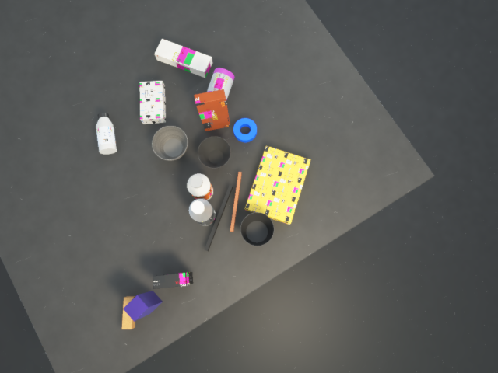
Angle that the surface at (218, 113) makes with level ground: 90 deg
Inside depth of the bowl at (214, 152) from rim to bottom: 4.5 cm
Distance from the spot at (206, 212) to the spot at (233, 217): 12.2 cm
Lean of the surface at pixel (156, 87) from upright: 90 deg
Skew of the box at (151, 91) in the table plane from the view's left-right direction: 86 deg
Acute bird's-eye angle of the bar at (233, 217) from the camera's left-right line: 82 deg
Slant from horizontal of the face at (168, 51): 0 deg
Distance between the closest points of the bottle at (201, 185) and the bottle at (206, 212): 1.1 cm
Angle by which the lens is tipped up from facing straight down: 12 deg
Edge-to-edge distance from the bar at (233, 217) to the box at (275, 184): 2.3 cm
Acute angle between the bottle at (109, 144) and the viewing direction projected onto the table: 9 deg
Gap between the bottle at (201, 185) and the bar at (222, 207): 3.7 cm
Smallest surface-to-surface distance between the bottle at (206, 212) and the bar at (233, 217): 4.6 cm
